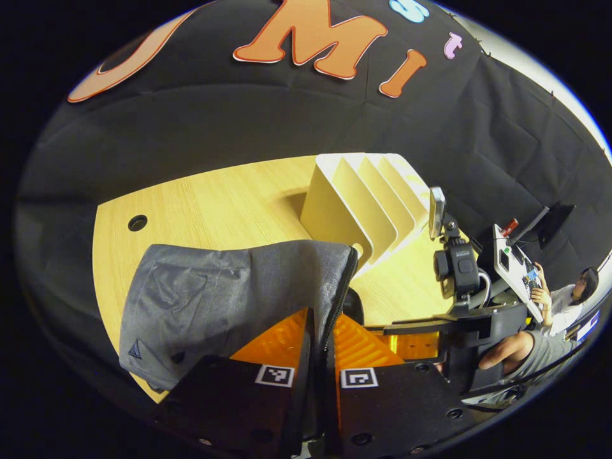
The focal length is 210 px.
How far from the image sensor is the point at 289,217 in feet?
1.706

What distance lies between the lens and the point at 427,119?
0.807 metres

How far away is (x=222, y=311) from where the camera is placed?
28.4 cm

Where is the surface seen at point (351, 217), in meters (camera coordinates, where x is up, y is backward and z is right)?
(0.025, -0.352, 0.080)

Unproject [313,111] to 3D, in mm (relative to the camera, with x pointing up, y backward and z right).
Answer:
(432, -559, 17)

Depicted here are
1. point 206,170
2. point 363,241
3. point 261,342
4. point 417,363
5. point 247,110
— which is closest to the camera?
point 417,363

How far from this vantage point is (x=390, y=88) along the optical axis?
55.7 cm

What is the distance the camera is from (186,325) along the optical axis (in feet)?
0.820

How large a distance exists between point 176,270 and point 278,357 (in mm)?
320

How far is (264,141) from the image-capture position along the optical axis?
596mm

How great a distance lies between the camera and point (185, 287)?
0.966ft

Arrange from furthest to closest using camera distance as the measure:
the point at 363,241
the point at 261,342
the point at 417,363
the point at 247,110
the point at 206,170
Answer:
1. the point at 206,170
2. the point at 247,110
3. the point at 363,241
4. the point at 261,342
5. the point at 417,363

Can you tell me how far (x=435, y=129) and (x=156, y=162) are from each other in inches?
50.46

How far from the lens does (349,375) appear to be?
59mm

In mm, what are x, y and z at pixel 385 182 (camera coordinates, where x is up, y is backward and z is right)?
(133, -460, 192)

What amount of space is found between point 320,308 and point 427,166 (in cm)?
126.9

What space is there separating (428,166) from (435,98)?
0.498m

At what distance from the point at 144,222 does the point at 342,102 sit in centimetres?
72.7

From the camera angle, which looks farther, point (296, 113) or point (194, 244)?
point (296, 113)

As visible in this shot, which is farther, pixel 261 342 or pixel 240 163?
pixel 240 163

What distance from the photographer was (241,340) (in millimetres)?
260

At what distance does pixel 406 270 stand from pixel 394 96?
76.8cm

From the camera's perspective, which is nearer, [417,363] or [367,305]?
[417,363]
